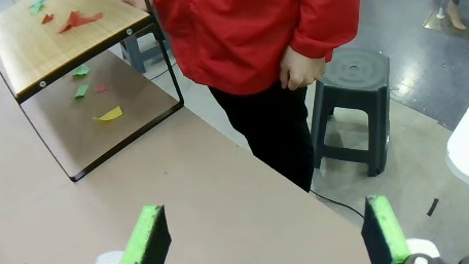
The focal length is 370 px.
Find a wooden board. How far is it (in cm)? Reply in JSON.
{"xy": [36, 53], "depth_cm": 45.0}
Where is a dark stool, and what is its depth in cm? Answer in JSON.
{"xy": [356, 79], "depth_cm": 127.1}
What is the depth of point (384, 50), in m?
2.088
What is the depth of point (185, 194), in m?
0.444
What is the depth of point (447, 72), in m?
1.855
